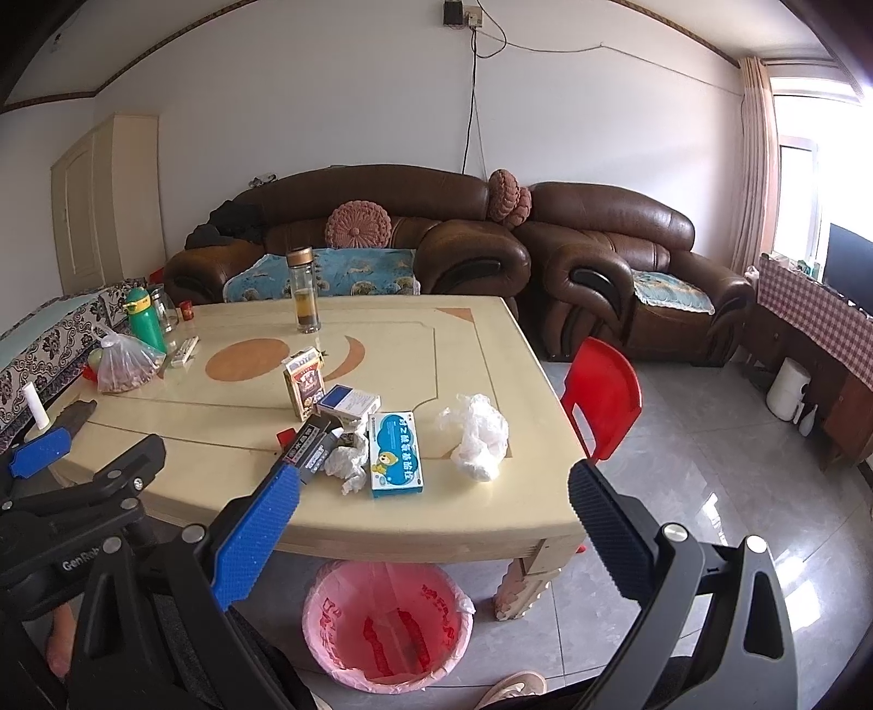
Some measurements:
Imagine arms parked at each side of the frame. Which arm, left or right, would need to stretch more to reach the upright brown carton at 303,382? right
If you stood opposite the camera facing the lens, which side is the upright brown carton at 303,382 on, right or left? right
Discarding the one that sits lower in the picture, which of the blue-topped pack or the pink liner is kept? the blue-topped pack
